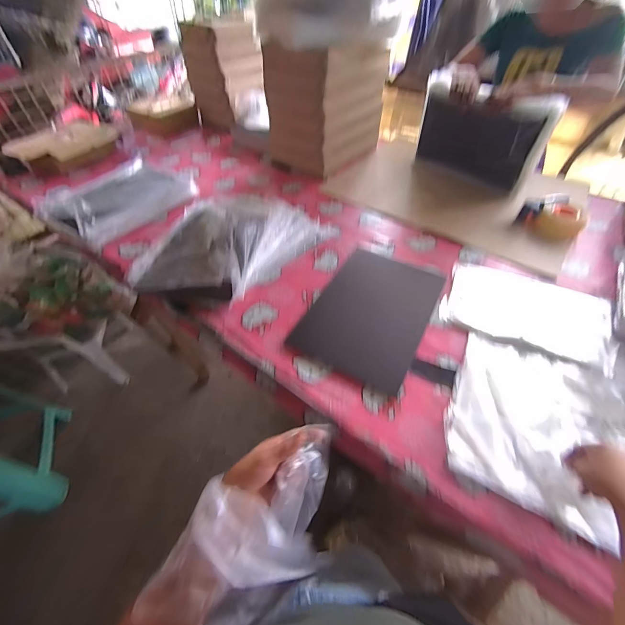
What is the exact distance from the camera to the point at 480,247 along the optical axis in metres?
0.866

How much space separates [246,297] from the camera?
73.0 centimetres

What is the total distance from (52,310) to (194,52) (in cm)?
116.8

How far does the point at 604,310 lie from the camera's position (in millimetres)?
701

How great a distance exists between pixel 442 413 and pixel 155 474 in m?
1.421

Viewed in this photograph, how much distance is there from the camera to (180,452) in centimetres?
147.2

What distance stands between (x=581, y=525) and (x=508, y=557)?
0.111 m

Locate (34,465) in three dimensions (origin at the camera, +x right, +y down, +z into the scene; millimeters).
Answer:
(-1125, 619, 1252)

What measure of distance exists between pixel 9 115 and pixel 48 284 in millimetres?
713

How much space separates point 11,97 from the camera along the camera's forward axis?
4.102 ft

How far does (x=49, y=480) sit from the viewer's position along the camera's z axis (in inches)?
48.67

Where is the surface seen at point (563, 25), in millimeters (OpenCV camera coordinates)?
(845, -969, 1042)

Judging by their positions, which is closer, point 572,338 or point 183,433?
point 572,338

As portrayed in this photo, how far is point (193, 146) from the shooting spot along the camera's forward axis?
1.313 m

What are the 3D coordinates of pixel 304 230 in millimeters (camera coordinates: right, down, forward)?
(-24, -230, 870)

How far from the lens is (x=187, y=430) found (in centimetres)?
150.6

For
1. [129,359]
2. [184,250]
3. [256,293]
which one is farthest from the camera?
[129,359]

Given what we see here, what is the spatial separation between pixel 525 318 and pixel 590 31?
105.3 cm

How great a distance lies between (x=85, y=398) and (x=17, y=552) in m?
0.589

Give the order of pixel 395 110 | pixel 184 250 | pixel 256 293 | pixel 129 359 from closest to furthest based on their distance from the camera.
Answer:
pixel 256 293 → pixel 184 250 → pixel 129 359 → pixel 395 110

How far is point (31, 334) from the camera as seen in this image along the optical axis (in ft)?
3.989

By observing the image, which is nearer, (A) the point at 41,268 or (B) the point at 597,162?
(A) the point at 41,268

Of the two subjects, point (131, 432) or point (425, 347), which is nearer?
point (425, 347)
